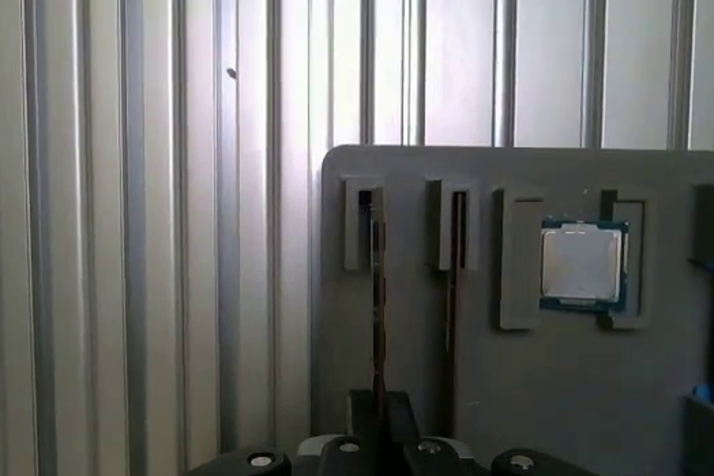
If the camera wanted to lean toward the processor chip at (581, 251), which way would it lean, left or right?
Right

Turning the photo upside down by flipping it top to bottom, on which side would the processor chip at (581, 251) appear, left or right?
Right

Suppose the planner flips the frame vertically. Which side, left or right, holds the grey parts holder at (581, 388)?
Right

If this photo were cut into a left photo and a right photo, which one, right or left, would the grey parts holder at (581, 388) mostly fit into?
Right

